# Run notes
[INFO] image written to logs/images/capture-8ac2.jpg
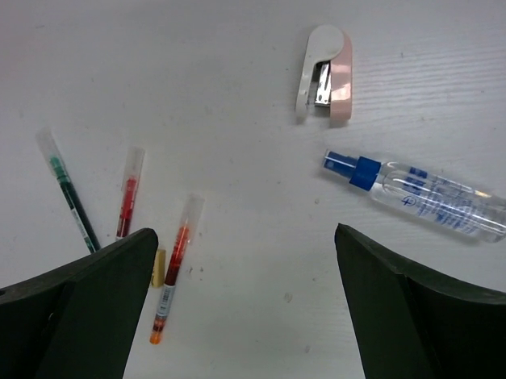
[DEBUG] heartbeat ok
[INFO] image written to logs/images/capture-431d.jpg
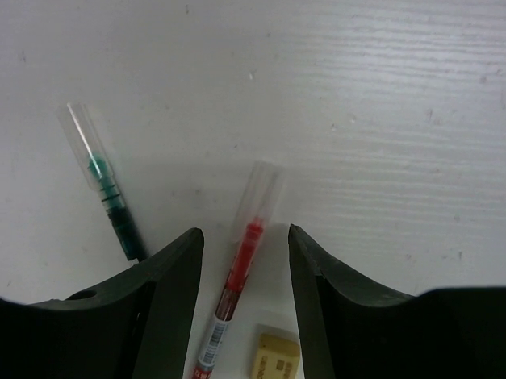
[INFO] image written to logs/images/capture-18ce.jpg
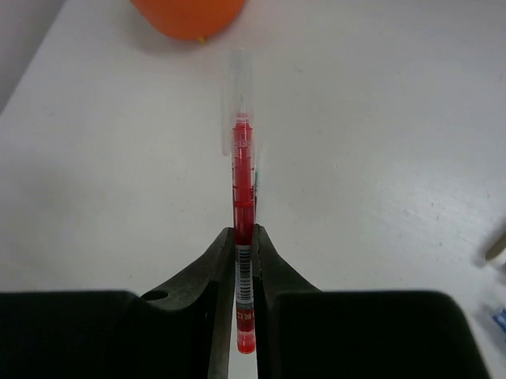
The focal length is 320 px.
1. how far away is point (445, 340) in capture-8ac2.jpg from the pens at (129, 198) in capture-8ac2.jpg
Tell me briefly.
Roughly 10.7 inches.
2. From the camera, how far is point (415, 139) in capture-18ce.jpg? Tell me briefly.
12.7 inches or so.
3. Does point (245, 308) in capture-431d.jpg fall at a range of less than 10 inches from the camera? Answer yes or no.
Yes.
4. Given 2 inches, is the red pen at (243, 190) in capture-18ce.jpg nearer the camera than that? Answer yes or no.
No.
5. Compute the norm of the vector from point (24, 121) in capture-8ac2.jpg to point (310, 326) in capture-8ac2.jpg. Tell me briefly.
13.2 inches
